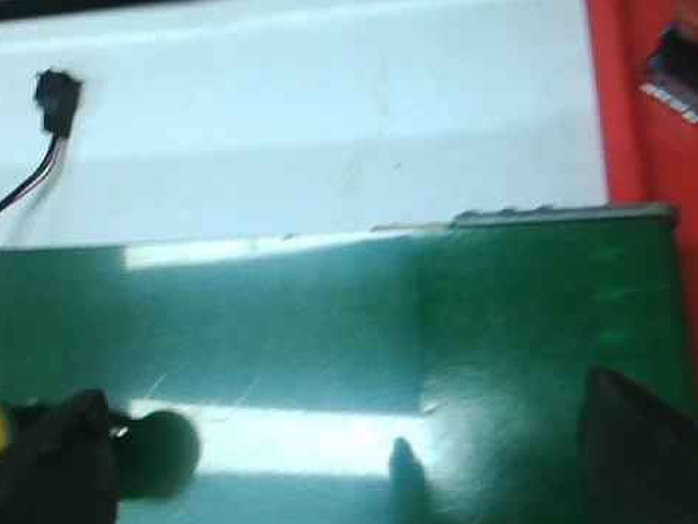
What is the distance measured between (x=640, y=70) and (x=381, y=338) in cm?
18.0

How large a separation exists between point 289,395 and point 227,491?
0.041 metres

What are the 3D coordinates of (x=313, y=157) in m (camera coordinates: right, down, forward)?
(-0.018, -0.055, 0.376)

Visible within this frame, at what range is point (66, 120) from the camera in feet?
1.342

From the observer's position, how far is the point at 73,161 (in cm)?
40.6

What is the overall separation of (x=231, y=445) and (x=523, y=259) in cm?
12.9

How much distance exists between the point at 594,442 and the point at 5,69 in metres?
0.431

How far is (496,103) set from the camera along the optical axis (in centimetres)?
36.2

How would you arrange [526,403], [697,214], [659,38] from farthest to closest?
[659,38] → [697,214] → [526,403]

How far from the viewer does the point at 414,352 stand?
0.880 feet

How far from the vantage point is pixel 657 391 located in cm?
24.8

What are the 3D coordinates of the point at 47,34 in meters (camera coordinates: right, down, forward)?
(-0.184, -0.139, 0.435)

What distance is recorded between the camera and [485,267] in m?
0.270

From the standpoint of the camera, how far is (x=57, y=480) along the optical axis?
0.313 ft

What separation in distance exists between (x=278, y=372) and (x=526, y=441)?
0.093m

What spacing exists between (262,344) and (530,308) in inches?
4.02

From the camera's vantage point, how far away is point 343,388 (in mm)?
270

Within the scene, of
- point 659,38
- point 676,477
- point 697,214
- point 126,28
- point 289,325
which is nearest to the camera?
point 676,477

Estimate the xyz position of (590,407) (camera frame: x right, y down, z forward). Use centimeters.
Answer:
(3.7, 2.2, 11.3)

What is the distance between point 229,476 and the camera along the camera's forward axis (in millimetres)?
271

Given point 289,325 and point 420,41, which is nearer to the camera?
point 289,325

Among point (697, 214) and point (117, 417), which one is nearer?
point (117, 417)

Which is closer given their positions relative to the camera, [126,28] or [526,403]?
[526,403]
